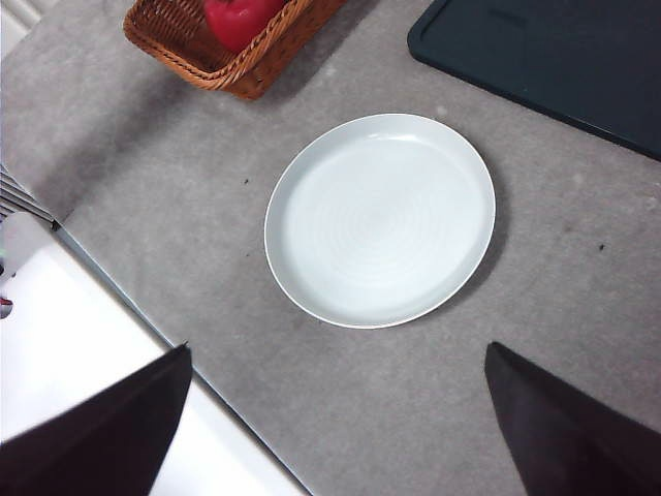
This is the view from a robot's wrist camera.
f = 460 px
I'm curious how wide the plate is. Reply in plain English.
It measures about 0.185 meters.
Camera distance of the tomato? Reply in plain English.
0.445 meters, roughly.
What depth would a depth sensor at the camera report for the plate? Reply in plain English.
0.405 meters or so.
